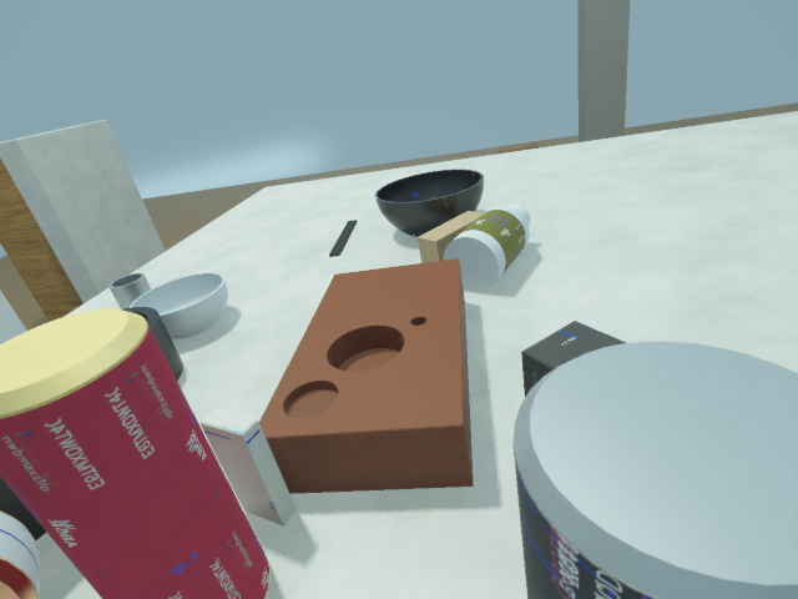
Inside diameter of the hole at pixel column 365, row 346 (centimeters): 4.8
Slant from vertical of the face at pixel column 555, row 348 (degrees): 90
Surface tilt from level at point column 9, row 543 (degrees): 76
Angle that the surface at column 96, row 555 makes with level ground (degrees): 90
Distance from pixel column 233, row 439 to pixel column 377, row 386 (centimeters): 7.5
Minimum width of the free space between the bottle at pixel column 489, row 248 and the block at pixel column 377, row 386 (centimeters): 1.8
